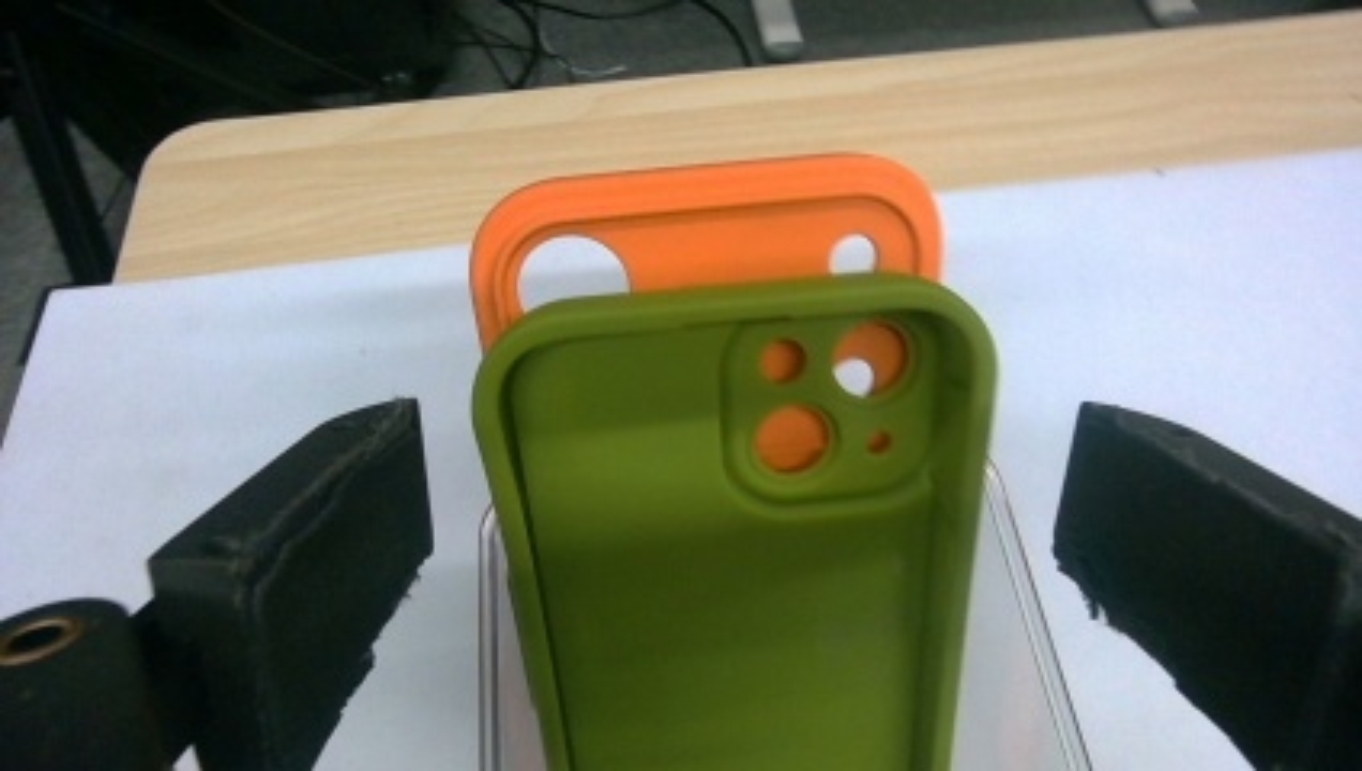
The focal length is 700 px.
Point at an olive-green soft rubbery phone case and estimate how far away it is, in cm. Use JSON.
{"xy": [734, 486], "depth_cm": 11.4}
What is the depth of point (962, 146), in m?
0.298
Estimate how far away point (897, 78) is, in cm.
31.7
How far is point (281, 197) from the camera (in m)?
0.286
